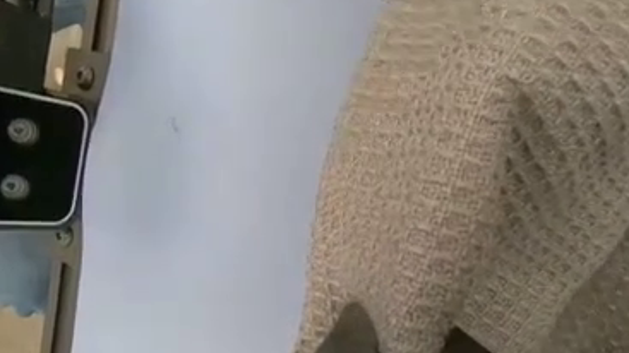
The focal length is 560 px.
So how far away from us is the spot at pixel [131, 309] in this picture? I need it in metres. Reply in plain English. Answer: The depth is 0.195 m.
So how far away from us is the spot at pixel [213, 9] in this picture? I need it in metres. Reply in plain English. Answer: The depth is 0.180 m.
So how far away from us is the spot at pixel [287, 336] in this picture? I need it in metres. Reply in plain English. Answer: The depth is 0.162 m.
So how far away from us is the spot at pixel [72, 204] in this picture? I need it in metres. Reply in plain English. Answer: The depth is 0.201 m.
